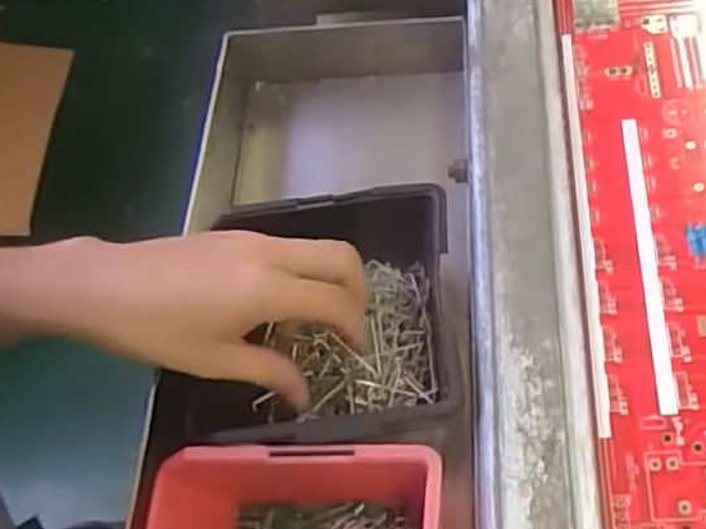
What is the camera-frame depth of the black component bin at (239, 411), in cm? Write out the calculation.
Opposite edges: (152, 397), (465, 397)
True span across the line of sight ≈ 15.9 cm
Span in the image = 465 - 152 = 313 px
Focal length ≈ 780 px
Distance = focal length · true span / span in the image = 780 · 15.9 / 313 = 39.6 cm
